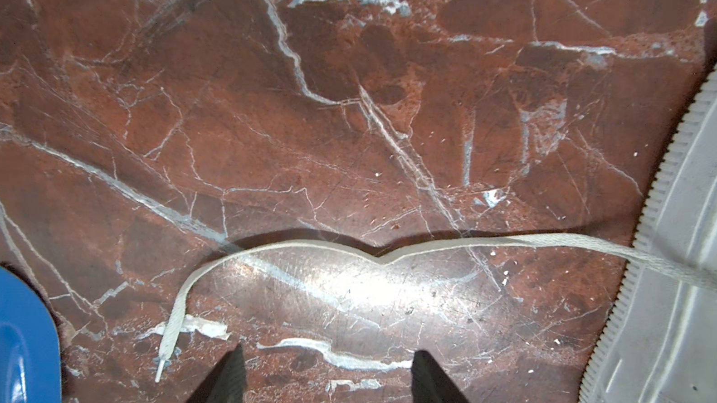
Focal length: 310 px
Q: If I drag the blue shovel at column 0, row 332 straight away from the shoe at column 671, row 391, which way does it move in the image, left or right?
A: left
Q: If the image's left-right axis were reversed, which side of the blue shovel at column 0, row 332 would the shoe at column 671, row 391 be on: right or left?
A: left
